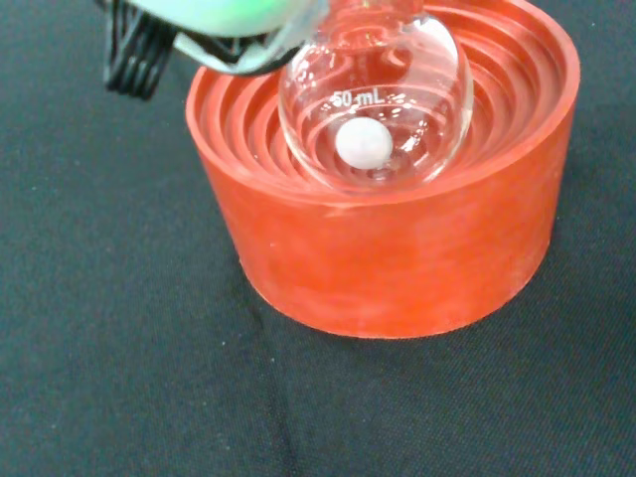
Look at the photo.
[INFO] the spot at (571, 288) z distance from camera: 6.2 in
[INFO] the single small white ball at (365, 144) z-depth: 5.6 in
[INFO] the spot at (411, 338) observed depth: 6.1 in
[INFO] the single small white ball at (365, 144) / the spot at (411, 338) distance: 2.0 in
[INFO] the spot at (219, 394) z distance from camera: 6.0 in
[INFO] the spot at (305, 320) distance from lens: 6.3 in
[INFO] distance the spot at (305, 320) to the spot at (357, 353): 0.6 in
